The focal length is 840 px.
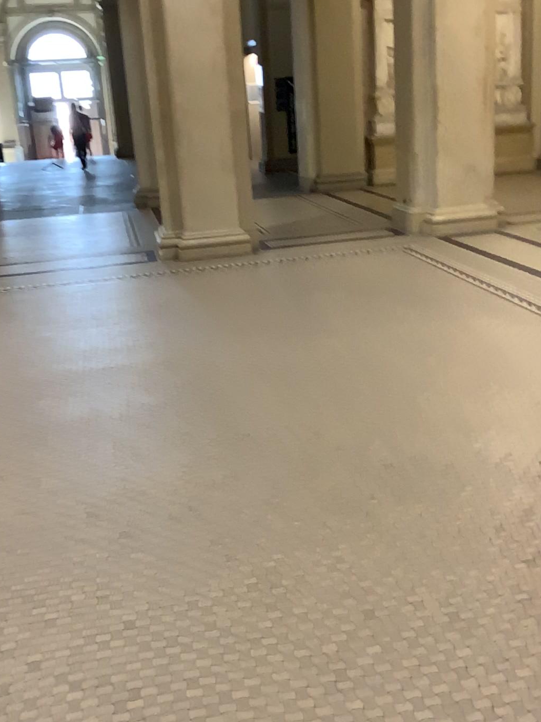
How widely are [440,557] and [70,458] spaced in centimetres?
177

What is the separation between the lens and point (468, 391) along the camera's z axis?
4.34 meters

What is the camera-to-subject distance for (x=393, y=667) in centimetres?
234

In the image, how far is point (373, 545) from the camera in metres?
2.96

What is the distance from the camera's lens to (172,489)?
3.46 m

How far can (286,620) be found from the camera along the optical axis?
2.57m

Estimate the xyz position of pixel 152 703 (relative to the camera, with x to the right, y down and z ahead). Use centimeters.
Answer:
(-31, 90, 226)

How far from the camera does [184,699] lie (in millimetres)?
2268

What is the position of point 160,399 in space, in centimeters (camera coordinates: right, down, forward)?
(-59, 20, 448)

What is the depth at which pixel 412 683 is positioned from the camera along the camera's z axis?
89.5 inches

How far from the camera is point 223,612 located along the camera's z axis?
103 inches

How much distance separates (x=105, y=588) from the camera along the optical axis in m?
2.79

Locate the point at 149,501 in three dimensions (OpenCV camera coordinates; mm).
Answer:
(-484, 558, 3368)
